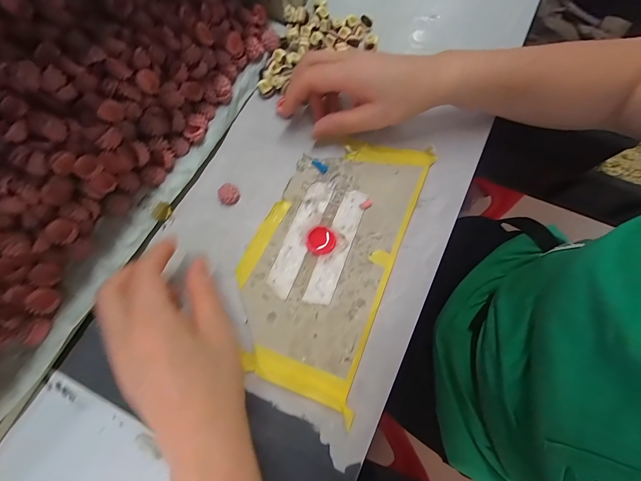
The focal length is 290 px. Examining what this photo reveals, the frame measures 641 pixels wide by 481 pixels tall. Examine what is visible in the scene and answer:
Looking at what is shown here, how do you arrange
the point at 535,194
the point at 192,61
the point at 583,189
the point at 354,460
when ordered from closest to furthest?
the point at 354,460 → the point at 192,61 → the point at 583,189 → the point at 535,194

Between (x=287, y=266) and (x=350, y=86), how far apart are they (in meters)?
0.168

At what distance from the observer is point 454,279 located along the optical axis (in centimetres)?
42.3

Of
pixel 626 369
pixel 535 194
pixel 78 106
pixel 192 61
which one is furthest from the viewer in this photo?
pixel 535 194

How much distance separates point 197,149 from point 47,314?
18.1cm

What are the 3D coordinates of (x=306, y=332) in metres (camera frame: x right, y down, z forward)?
(-0.012, 0.077, 0.245)

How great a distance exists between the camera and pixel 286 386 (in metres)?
0.229

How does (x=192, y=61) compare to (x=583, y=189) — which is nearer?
(x=192, y=61)

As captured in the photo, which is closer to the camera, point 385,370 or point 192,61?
point 385,370

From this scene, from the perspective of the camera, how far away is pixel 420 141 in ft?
1.034

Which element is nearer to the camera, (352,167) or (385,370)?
(385,370)

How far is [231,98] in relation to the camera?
30.1cm

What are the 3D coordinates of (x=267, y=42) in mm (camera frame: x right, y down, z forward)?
(-59, -220, 323)

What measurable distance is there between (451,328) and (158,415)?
336mm

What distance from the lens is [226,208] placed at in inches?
10.98

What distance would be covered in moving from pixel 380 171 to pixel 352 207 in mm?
52

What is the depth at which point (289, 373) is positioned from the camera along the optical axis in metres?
0.232

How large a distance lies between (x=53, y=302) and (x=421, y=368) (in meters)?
0.412

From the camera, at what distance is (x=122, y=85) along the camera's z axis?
0.817ft

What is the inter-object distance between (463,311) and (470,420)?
0.407 feet

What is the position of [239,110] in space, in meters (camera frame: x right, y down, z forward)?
(-0.087, -0.142, 0.316)

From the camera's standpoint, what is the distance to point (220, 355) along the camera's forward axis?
7.33 inches

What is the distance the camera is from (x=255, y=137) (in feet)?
1.018
